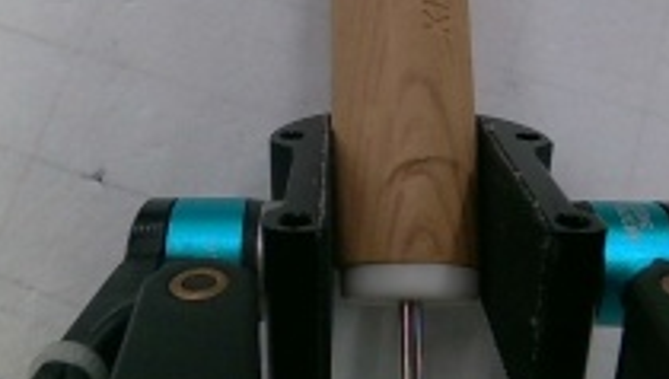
lens-to-wooden handle @ (399, 1) distance = 89 mm
point (170, 211) z distance from camera = 78 mm
point (148, 288) depth = 68 mm
